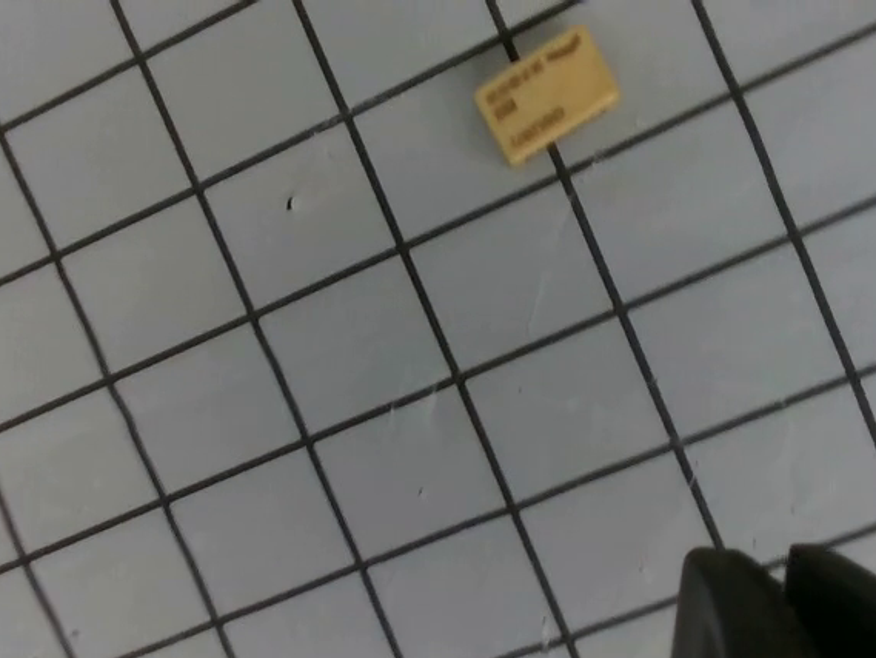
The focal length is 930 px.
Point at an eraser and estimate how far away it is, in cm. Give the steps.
Location: (547, 96)
Endpoints: (491, 130), (604, 59)
Size in the image = √((604 - 491)² + (130 - 59)²) = 133 px
Physical size ≈ 3.6 cm
Distance from the camera = focal length × physical size / size in the image = 930 × 3.6 / 133 = 25.2 cm
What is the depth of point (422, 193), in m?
0.280
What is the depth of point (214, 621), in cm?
30.0
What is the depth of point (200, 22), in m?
0.287
